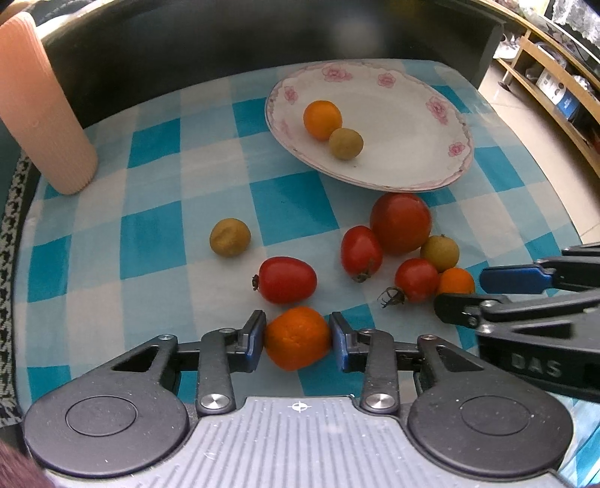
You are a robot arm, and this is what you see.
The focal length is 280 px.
**If the white floral plate at column 419, row 146 is the target, which direction of camera turn would correct the aim, right or left?**
right

**If I want a cropped picture showing the orange fruit at column 299, row 338 without the green-yellow fruit at column 438, row 249, should I cut from the left or right side?**
right

**Suppose a sheet of paper hides the photo's right half. Would most of the white floral plate at column 419, row 146 be hidden?**
yes

